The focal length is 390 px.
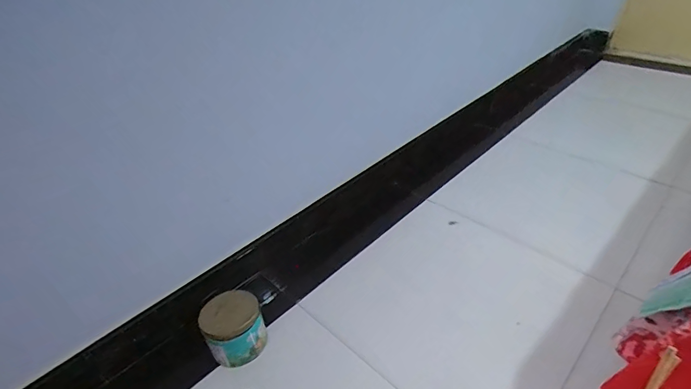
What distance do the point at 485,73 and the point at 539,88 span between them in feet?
2.228

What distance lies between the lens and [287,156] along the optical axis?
92.9 centimetres

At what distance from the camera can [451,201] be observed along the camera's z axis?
1338mm

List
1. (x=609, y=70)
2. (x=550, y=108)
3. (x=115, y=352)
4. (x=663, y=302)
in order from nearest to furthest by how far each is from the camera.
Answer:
(x=663, y=302) < (x=115, y=352) < (x=550, y=108) < (x=609, y=70)

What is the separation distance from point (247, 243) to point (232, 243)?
0.193ft

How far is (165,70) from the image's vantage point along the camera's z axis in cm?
37.6

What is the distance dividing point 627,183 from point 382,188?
2.884 ft

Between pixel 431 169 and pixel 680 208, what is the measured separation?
81.7 cm

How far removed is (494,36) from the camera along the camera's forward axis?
171.5 centimetres

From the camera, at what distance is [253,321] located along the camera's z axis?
870mm

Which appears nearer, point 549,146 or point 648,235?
point 648,235

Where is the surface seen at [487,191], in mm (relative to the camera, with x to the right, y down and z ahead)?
(494, -10, 1357)

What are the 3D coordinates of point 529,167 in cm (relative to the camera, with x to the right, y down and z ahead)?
(69.7, -10.3, 147.4)

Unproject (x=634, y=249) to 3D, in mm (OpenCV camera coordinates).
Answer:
(843, 162, 1135)

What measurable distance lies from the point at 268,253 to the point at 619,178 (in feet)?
4.214

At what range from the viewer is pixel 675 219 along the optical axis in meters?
1.213

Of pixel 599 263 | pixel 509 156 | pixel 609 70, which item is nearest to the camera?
pixel 599 263

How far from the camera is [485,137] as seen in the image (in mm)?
1881

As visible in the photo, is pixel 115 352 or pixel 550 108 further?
pixel 550 108

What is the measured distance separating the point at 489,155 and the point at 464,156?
259 mm

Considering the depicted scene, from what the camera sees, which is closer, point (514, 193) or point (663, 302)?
point (663, 302)

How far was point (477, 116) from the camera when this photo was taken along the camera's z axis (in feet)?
5.769

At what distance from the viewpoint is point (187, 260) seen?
879mm
